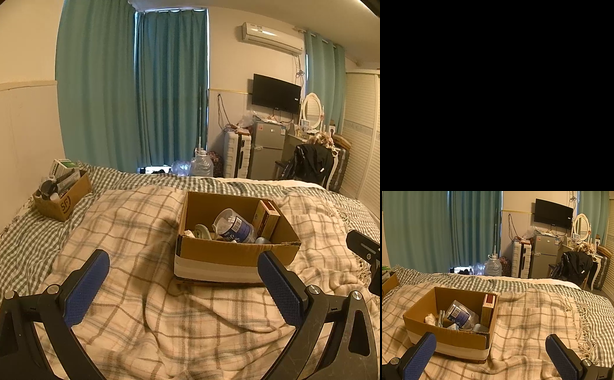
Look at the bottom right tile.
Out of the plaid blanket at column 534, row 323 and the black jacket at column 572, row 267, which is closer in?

The plaid blanket

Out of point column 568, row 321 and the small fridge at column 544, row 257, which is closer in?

Point column 568, row 321

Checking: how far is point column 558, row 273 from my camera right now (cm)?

139.2 cm

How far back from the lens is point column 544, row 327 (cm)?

38.5 cm

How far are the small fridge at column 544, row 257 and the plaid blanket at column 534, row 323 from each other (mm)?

1797 mm

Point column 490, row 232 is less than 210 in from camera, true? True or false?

True

